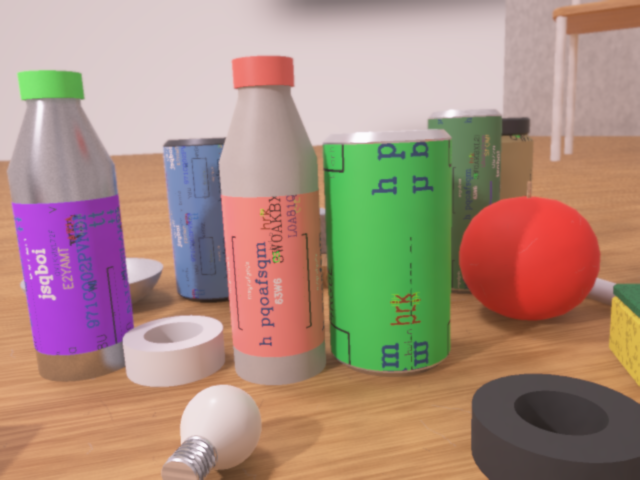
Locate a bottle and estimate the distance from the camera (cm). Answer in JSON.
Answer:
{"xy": [272, 228], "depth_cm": 25.3}

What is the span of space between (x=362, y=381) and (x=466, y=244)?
0.398ft

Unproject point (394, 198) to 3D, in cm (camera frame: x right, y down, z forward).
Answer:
(3.5, -1.9, 25.0)

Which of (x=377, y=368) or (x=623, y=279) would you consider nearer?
(x=377, y=368)

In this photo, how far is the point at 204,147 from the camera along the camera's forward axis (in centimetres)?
37.8

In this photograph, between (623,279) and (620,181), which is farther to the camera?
(620,181)

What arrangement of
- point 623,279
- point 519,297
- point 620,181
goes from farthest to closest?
point 620,181 > point 623,279 > point 519,297

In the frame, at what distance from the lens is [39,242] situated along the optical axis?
26.8cm

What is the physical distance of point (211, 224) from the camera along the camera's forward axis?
38.9cm

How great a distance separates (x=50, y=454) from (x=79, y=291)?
85 mm

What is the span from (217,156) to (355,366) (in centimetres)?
18.7

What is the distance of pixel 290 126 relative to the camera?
25.4cm

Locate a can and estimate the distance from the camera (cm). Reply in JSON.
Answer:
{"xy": [389, 249], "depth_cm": 25.5}

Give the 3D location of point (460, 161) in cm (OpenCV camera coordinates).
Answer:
(9.9, -5.5, 37.8)

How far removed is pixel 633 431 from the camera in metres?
0.18

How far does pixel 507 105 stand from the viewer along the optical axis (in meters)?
5.13

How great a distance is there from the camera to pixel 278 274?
25.7cm

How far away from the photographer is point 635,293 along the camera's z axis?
0.879 ft

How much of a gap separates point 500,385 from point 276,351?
0.347ft
